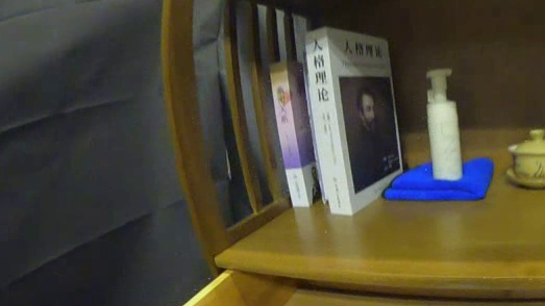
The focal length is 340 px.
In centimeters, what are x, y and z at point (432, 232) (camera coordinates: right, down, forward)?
(15.8, 9.0, 30.4)

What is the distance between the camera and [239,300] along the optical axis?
35.3 cm

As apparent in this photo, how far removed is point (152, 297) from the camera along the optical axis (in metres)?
0.873

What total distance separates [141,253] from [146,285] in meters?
0.104

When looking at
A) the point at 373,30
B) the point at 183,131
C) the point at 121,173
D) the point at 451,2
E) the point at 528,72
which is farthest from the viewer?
the point at 121,173

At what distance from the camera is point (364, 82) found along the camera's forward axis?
0.443 meters

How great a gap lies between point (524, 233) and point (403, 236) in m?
0.122

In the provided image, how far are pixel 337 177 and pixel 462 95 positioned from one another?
0.279 m

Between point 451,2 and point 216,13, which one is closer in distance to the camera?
point 451,2

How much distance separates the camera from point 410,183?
0.426 meters

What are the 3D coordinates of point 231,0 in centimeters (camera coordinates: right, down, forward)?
(-7.9, -24.6, 44.0)

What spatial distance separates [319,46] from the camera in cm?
40.2

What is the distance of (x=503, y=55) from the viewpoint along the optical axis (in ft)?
1.442

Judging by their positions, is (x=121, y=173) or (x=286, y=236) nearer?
(x=286, y=236)

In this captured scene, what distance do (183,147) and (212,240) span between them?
121 millimetres

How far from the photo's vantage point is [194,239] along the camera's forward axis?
986 millimetres

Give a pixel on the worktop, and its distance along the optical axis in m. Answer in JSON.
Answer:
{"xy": [475, 241], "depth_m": 0.258}

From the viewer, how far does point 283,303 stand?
0.407 metres
